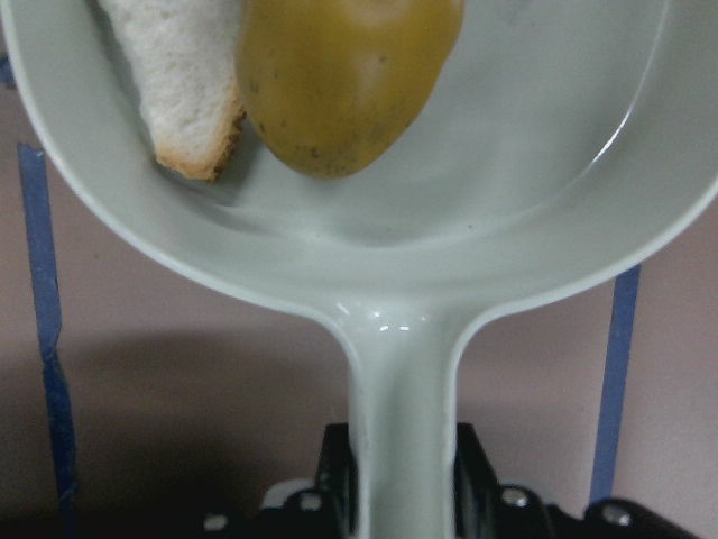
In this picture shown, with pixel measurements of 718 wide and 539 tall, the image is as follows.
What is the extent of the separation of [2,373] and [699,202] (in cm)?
26.1

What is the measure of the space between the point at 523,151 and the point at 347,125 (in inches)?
3.46

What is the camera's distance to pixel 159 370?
0.219 metres

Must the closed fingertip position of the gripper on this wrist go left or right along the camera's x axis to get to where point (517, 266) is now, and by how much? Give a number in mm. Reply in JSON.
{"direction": "right", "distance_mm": 37}

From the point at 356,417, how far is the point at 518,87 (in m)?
0.126

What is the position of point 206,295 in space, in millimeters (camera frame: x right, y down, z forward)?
(-63, 11, 214)

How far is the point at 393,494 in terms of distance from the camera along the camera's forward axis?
0.442 feet

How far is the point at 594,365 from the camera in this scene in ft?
0.740

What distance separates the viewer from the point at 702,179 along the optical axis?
14.4 cm

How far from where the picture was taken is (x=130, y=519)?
232 mm

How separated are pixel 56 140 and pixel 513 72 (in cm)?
14.5

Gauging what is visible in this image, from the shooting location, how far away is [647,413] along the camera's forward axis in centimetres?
23.0

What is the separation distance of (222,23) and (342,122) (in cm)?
6.4

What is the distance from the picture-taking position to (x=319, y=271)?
0.555 ft

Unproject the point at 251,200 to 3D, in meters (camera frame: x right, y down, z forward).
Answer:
(-0.039, -0.025, 0.185)

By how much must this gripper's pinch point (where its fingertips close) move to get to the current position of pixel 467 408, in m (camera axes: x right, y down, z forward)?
(0.034, 0.003, 0.067)

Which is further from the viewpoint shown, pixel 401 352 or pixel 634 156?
pixel 634 156

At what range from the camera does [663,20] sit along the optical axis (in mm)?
172

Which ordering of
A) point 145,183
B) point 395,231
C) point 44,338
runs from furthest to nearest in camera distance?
point 44,338 > point 395,231 > point 145,183

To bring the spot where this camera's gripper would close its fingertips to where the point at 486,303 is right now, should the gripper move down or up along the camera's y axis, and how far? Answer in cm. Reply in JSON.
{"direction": "up", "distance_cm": 4.8}

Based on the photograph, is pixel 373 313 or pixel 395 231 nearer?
pixel 373 313

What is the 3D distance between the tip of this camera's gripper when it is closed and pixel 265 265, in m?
0.072

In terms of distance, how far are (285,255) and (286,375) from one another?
0.068m

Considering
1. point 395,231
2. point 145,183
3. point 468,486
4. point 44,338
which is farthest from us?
point 44,338

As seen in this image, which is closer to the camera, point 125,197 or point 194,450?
point 125,197

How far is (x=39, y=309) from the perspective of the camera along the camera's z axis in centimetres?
21.3

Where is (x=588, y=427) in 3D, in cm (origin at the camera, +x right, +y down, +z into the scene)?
(10.1, 7.0, 23.1)
